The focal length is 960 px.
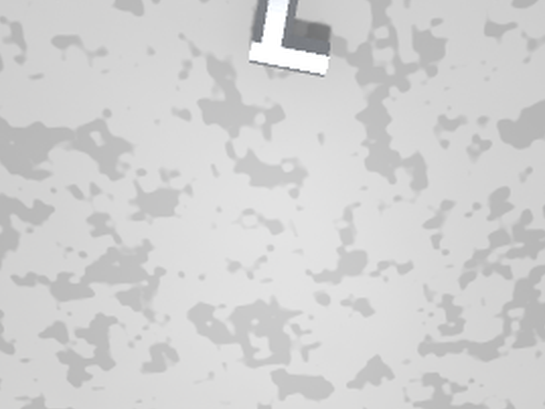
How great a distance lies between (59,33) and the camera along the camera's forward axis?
24.3cm

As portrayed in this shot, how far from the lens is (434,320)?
28.0 cm

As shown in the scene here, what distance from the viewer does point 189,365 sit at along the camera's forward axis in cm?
29.1

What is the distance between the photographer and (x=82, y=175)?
0.26 m

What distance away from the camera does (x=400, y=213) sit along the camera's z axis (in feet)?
0.86

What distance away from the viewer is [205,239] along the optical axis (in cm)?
26.9
